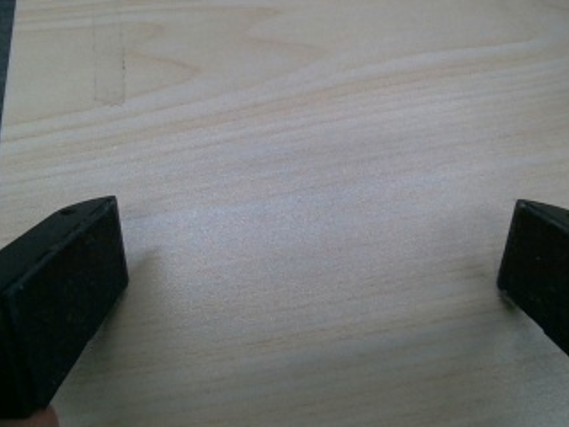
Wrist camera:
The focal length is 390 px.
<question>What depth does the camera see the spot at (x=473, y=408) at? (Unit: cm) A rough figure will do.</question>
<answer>roughly 12cm</answer>
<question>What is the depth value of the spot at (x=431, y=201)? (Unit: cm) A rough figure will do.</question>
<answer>roughly 15cm</answer>
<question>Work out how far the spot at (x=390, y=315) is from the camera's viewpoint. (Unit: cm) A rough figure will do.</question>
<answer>roughly 13cm</answer>
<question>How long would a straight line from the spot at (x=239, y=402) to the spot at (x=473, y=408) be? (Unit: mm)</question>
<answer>roughly 73mm</answer>
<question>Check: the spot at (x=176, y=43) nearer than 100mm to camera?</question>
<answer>no</answer>
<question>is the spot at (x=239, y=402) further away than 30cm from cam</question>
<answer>no</answer>
